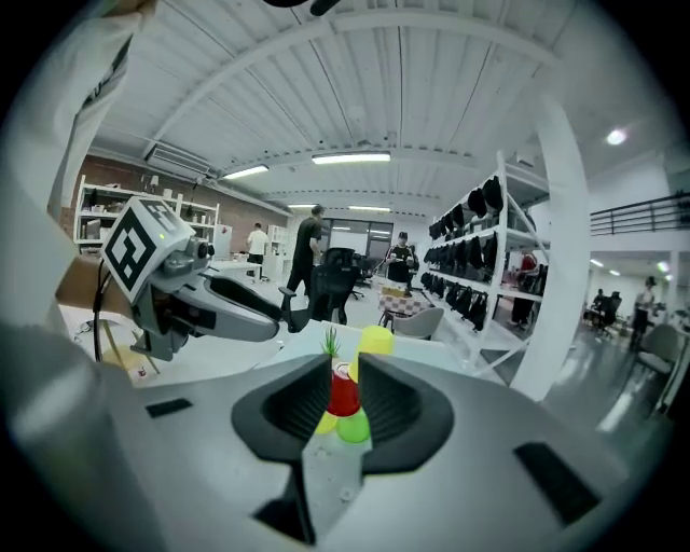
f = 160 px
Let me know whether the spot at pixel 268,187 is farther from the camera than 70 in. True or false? True.
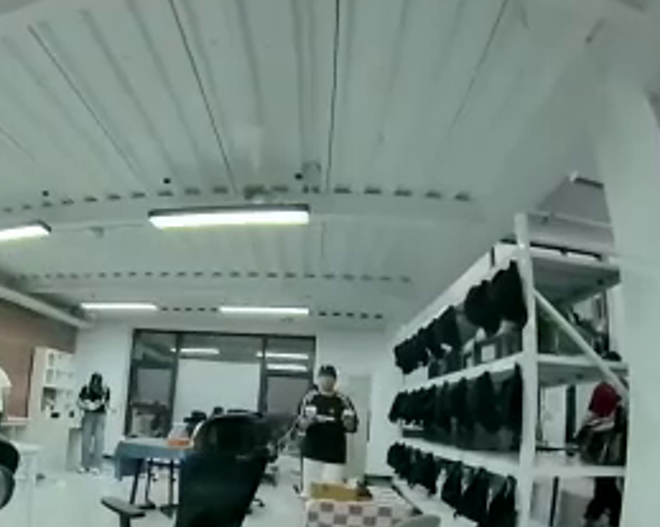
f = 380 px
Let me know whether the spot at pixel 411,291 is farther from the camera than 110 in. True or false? True.
